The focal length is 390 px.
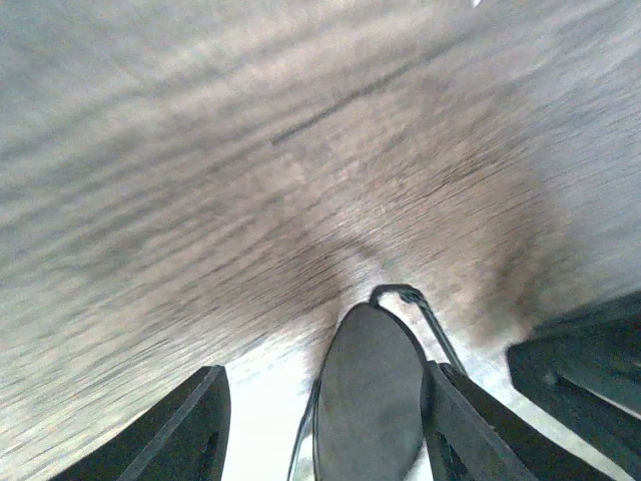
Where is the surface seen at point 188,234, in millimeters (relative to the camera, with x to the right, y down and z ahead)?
(-43, -3, 124)

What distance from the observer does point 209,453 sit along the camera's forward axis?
0.082 meters

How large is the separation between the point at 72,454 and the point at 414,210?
0.452ft

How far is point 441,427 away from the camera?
0.268 feet

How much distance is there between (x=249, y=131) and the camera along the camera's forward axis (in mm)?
123

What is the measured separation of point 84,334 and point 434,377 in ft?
0.351

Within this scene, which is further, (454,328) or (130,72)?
(454,328)

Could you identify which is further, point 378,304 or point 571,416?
point 378,304

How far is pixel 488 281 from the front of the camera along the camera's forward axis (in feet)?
0.451

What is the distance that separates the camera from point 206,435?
0.257 feet

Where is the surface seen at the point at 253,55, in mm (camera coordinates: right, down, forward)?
(-22, -58, 121)

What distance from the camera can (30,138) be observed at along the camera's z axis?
0.381ft

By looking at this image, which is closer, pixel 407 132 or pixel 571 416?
pixel 571 416

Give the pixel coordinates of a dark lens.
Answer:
(366, 391)

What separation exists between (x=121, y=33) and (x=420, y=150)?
0.324 feet

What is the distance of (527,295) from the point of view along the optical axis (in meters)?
0.140

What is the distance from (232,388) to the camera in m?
0.131

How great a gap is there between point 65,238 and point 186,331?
47mm
